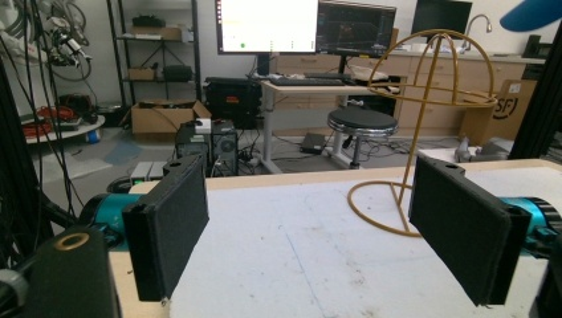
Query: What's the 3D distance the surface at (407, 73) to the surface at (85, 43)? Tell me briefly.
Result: About 3.04 metres.
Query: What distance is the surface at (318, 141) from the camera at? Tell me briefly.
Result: Looks like 2.65 metres.
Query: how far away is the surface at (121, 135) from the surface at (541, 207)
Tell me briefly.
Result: 3.06 metres
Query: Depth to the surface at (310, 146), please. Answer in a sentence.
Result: It's about 2.53 metres away.
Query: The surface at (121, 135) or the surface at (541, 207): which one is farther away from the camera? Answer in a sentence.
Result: The surface at (121, 135) is farther.
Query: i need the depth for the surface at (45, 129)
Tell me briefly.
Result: Somewhere near 2.23 metres.
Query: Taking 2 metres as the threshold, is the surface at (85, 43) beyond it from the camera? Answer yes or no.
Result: Yes.
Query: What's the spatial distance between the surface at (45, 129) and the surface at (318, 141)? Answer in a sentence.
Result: The distance is about 2.23 metres.
